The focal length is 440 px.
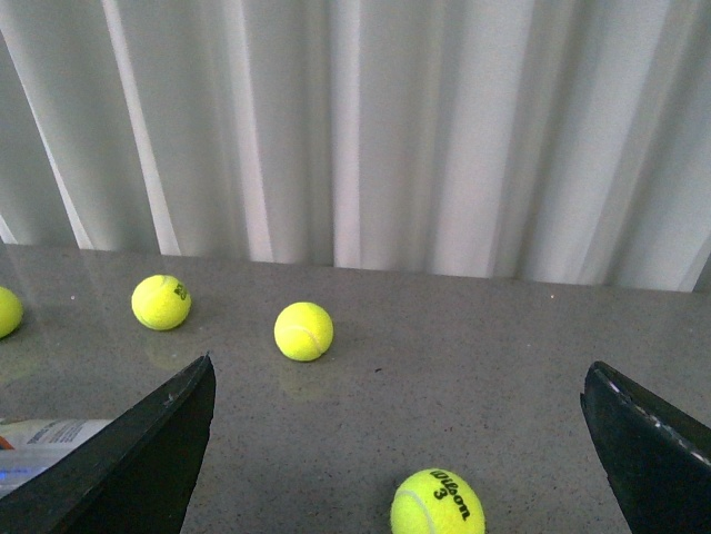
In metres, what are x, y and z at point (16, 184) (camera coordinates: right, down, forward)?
(-0.550, -0.143, 0.708)

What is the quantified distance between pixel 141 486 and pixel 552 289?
695 mm

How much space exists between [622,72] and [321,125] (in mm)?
391

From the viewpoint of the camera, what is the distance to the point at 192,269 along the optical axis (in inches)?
27.65

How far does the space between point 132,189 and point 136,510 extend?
0.736m

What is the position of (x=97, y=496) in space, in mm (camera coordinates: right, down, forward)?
(-37, 32, 63)

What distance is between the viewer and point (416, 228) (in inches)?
28.08

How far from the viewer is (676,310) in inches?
25.04

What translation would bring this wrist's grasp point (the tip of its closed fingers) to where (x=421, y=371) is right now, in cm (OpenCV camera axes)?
(6.8, 9.2, 41.3)

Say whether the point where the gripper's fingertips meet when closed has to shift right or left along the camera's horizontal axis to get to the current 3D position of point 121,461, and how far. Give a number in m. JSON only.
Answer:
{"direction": "left", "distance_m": 0.044}

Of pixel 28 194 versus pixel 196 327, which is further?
pixel 28 194

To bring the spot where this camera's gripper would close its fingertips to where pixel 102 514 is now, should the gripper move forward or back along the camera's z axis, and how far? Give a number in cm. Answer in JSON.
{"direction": "back", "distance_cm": 3.6}

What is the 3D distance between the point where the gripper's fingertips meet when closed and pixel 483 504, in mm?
338

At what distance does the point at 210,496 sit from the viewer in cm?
37.2

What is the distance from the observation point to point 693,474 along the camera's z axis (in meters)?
0.070

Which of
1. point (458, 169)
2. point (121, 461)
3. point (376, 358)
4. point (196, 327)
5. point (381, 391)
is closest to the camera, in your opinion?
point (121, 461)

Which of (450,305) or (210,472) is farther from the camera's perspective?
(450,305)

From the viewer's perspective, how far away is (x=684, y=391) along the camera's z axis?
49.6 centimetres

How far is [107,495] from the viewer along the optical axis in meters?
0.065

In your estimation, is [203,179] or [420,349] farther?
[203,179]

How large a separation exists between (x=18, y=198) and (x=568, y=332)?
873mm

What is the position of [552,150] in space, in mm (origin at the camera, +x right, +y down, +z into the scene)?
(282, -174, 631)

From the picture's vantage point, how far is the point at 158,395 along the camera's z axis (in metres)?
0.083

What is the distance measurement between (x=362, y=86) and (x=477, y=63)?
0.146 metres

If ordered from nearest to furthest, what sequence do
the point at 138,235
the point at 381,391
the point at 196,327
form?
the point at 381,391, the point at 196,327, the point at 138,235

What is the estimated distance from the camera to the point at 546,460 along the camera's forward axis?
41.1 cm

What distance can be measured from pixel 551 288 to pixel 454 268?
150 mm
